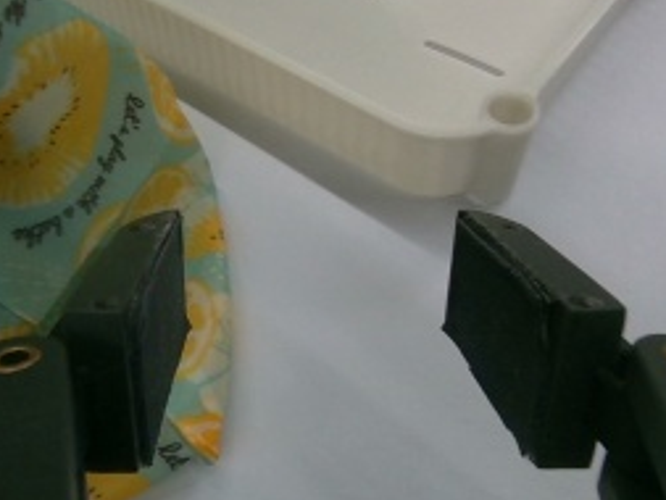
### Is pixel <88, 3> nearer than 0.1 m to the camera or not?
no

### Tell me by how much pixel <388, 185> is farther from the camera than pixel <114, 364>. Use m. Round it.
0.13

### Now find how far pixel <88, 3> is from pixel <388, 185>. Use m. Round it.
0.14

### Which of pixel <209, 9> and pixel <330, 325> is at the greater distance from the camera?
pixel <209, 9>

### Compute the depth of pixel <567, 169> in camera coordinates. Use m. Round it.
0.20

### What's the z-distance of pixel <651, 214> from the camera in m? Round it.
0.19

